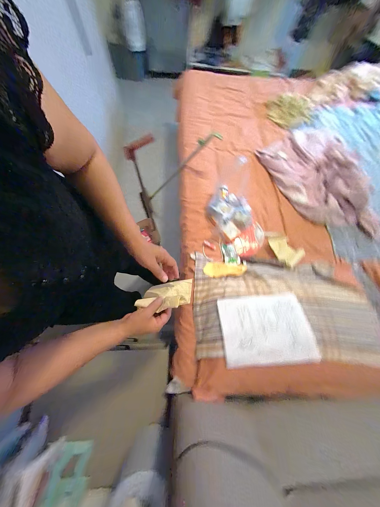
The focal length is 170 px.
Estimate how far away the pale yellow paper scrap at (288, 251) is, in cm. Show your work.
Opposite edges: (268, 239), (300, 261)
Real size ≈ 18.8 cm
Size in the image = sqrt((300 - 268)^2 + (261 - 239)^2) = 39 px
Distance from the camera = focal length * real size / size in the image = 170 * 18.8 / 39 = 81.9 cm
